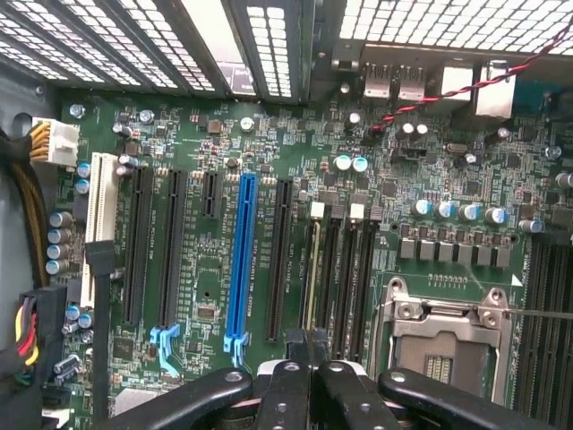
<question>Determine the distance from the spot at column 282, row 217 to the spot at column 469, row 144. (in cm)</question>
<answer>approx 11.2 cm</answer>
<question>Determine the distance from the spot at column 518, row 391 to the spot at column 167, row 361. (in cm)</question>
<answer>approx 19.8 cm</answer>
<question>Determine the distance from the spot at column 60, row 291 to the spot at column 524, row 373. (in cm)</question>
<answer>approx 26.8 cm</answer>
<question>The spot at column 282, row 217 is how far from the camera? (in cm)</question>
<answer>19.5 cm.</answer>
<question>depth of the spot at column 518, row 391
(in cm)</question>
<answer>Approximately 19.7 cm.</answer>
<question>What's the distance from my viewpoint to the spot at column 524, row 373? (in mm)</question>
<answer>About 196 mm from the camera.</answer>
